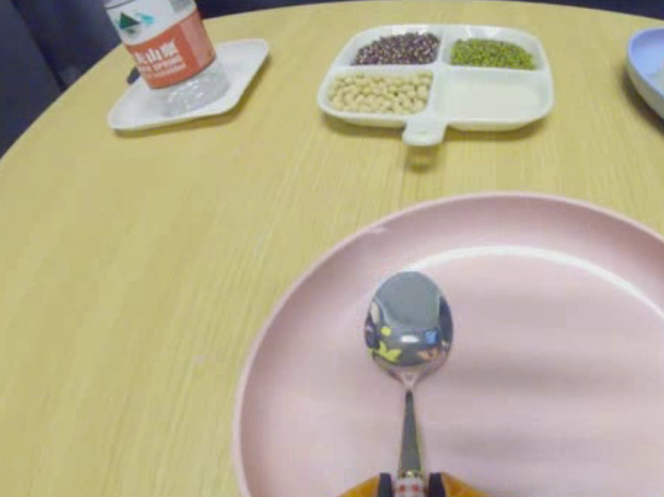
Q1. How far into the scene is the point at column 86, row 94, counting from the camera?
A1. approx. 48.6 cm

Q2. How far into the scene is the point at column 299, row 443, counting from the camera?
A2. approx. 16.5 cm

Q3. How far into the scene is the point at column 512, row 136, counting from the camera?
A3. approx. 28.2 cm

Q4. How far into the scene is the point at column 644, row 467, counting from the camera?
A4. approx. 13.1 cm

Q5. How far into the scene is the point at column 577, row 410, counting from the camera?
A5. approx. 15.6 cm

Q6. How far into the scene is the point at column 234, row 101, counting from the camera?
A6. approx. 34.8 cm

